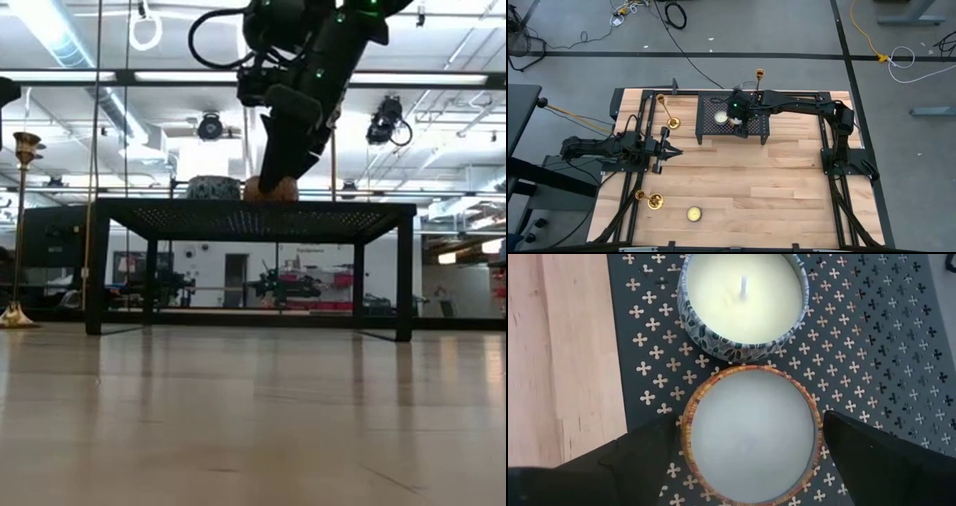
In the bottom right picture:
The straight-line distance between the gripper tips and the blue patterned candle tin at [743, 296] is 58 millimetres.
